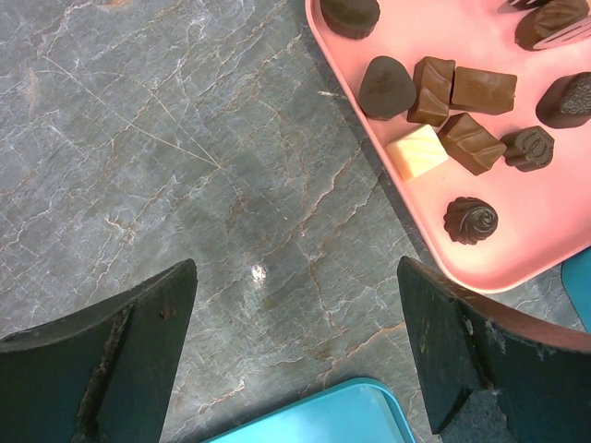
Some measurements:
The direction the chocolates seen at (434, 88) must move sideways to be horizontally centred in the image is left.
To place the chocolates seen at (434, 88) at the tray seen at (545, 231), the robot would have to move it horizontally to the right in the image.
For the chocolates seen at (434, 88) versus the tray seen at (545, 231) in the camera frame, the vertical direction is up.
